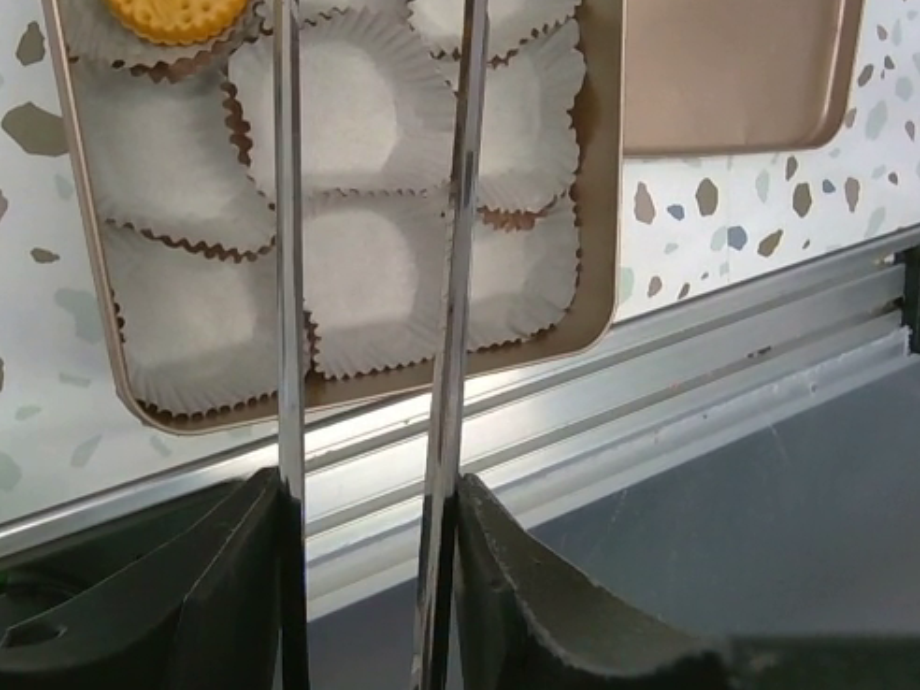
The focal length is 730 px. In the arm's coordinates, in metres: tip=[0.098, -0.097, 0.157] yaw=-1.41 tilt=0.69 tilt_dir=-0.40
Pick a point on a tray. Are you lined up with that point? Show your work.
Tray: at (603, 12)
Spot straight below the gripper: (228, 326)
Offset right in the image: about 0.133 m
Offset up in the image: about 0.115 m
Image right, in the arm's axes = (cos(yaw), sin(yaw)) = (cos(-1.41), sin(-1.41)) = (0.160, -0.987)
Image up, in the arm's axes = (-sin(yaw), cos(yaw)) = (0.987, 0.160)
Move = offset right * image right + offset up * image up = 0.133 * (0.160, -0.987) + 0.115 * (0.987, 0.160) = (0.135, -0.113) m
Target = tip + move = (0.098, -0.097) + (0.135, -0.113) = (0.233, -0.210) m
Length of the move = sqrt(0.135^2 + (-0.113)^2) = 0.176 m
Lined up (within 0.02 m)? 0.176 >= 0.02, so no
